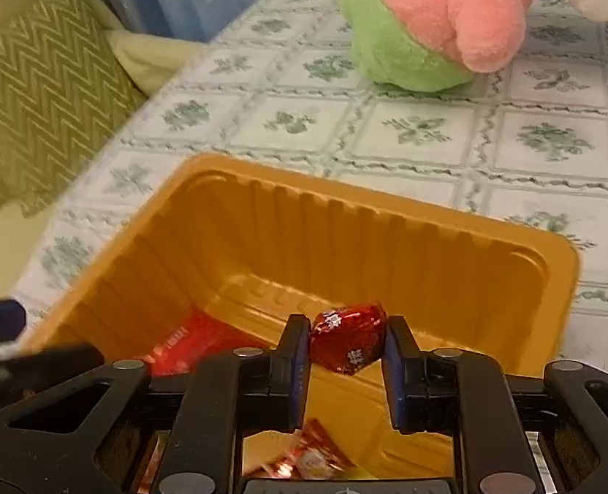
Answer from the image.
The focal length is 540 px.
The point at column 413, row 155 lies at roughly 37 cm from the camera.
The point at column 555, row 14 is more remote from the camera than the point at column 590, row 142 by 14 cm.
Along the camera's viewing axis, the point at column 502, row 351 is 24 cm out.
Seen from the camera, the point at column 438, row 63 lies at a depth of 37 cm.
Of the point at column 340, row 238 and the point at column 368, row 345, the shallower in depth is the point at column 368, row 345.
